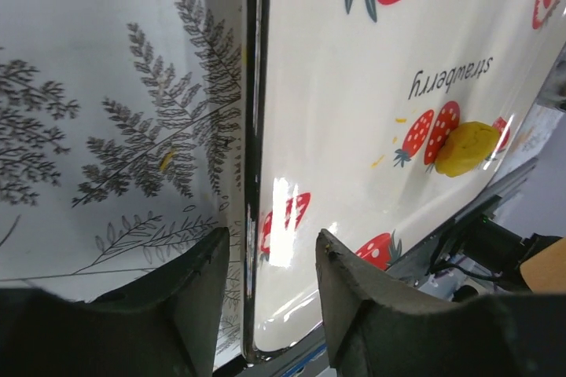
**Question:** Teleop check — nudging the hand 4 cm forward, would it still be short of the tray seen at (x=384, y=70)?
**Answer:** Yes

**Question:** side-to-side offset of the tray seen at (x=384, y=70) from fingertips
[cm]
**Answer:** 5.6 cm to the right

**Question:** how far is the wooden handle in front of gripper along the direction its pointing
[cm]
**Answer:** 1.3 cm

**Question:** Where does the wooden handle sit laterally compared with the fingertips? [cm]
**Answer:** 17.9 cm to the right

